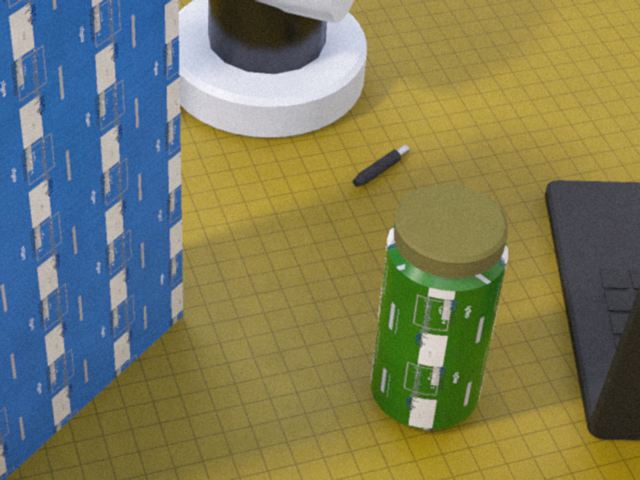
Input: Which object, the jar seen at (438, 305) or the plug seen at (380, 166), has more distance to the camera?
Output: plug
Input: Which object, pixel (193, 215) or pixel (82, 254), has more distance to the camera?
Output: pixel (193, 215)
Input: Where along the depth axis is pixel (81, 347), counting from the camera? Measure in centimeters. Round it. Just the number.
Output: 82
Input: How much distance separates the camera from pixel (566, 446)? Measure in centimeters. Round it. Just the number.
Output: 85
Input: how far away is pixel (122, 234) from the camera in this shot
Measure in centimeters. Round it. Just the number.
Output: 80
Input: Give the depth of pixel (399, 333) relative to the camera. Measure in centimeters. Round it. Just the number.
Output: 80
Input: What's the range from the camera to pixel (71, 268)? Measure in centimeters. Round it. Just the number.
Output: 77
